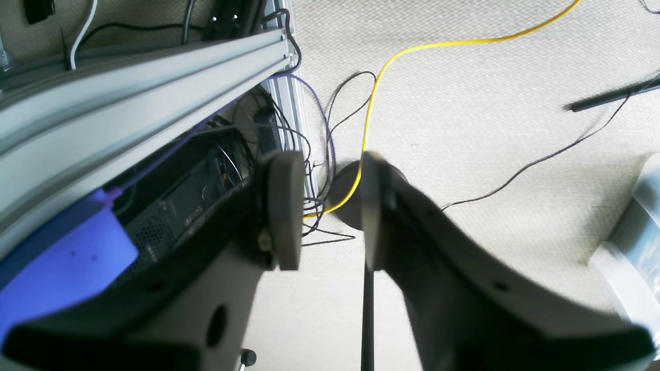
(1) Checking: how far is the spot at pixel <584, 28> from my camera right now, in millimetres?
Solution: Approximately 532 mm.
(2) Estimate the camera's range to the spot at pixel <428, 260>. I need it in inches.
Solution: The depth is 2.8 in.
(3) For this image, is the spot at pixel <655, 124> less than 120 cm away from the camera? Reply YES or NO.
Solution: YES
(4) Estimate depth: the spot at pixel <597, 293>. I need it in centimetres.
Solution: It's 87.4 cm away.
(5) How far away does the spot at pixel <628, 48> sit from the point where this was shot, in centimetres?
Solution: The spot at pixel <628, 48> sits about 53.8 cm away.
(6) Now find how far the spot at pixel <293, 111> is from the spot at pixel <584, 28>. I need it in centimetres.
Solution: Just about 60.3 cm.
